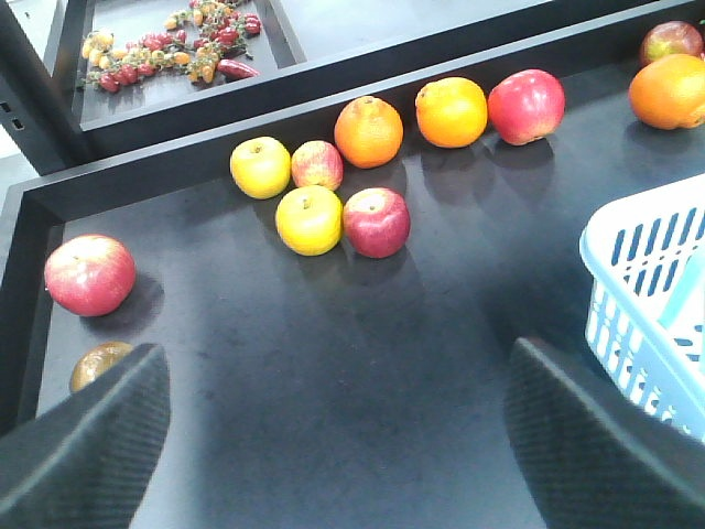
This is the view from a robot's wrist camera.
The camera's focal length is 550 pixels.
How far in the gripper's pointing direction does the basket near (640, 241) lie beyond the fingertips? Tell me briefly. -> About 332 mm, forward only.
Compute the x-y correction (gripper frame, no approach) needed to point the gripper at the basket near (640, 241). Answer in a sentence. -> You'd move 263 mm to the right and 102 mm down.
